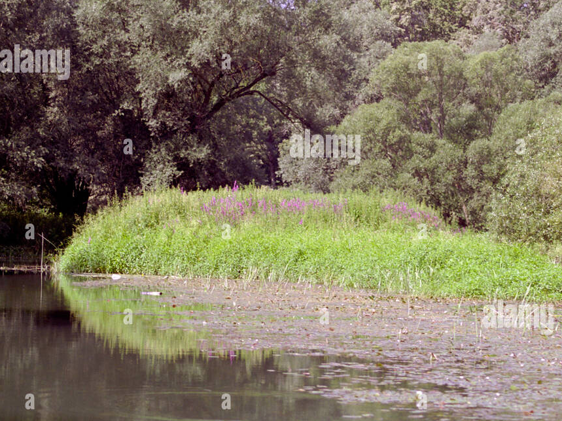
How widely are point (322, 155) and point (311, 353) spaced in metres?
30.2

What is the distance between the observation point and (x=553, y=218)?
77.1 ft

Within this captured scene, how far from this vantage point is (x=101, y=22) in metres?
35.6

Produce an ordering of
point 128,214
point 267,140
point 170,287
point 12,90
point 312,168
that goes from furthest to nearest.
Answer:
1. point 267,140
2. point 312,168
3. point 12,90
4. point 128,214
5. point 170,287

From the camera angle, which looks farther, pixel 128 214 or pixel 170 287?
pixel 128 214

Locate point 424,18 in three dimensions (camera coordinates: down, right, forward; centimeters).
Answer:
(-1365, 1018, 5915)

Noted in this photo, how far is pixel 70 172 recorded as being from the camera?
36767 millimetres

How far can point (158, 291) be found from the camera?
1737cm

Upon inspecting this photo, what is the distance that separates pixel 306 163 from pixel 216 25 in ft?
32.3

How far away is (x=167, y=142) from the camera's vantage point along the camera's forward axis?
35871 mm

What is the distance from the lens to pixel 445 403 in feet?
23.8

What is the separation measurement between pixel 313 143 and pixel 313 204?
15158mm

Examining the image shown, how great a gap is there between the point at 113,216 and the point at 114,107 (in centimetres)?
1382

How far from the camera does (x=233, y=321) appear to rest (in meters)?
12.7

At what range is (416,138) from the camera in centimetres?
3764

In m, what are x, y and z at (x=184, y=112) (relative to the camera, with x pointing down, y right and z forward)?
(-4.27, -4.16, 36.69)

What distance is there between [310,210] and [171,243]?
4.20m

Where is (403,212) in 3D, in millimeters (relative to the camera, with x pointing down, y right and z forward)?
(69, 3620, 24726)

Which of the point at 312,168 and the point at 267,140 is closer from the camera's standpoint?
the point at 312,168

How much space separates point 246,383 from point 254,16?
88.5 feet

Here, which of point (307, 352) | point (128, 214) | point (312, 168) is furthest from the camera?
point (312, 168)

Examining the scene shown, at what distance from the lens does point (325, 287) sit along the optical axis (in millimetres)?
17269
